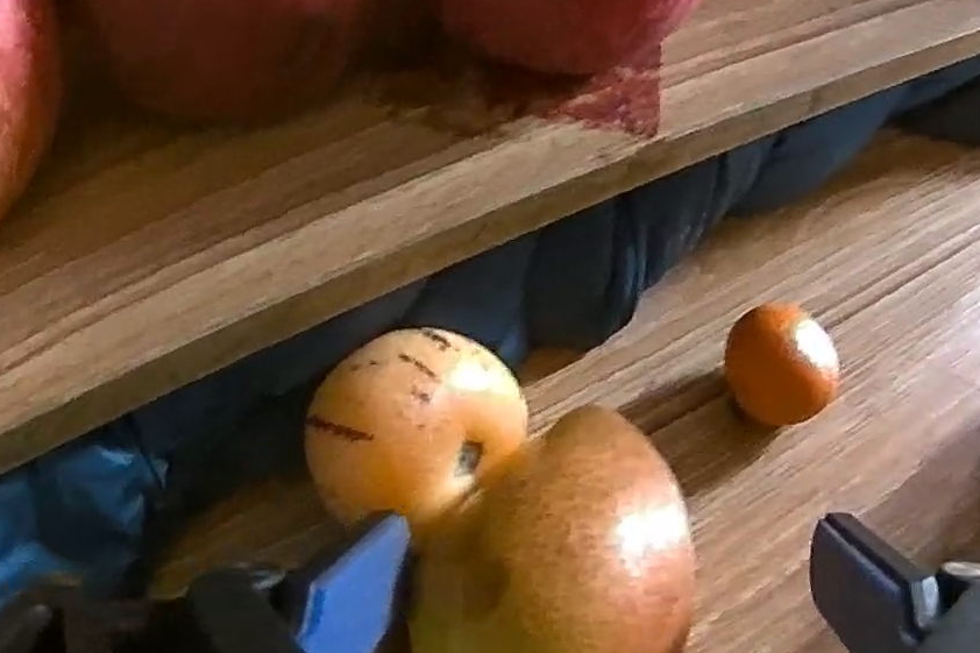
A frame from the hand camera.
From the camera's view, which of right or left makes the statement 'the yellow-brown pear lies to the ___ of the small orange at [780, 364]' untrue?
right
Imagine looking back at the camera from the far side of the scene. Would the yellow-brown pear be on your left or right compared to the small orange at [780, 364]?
right
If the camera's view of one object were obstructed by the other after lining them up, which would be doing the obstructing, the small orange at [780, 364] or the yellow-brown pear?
the yellow-brown pear
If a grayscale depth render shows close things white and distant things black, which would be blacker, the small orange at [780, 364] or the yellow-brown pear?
the small orange
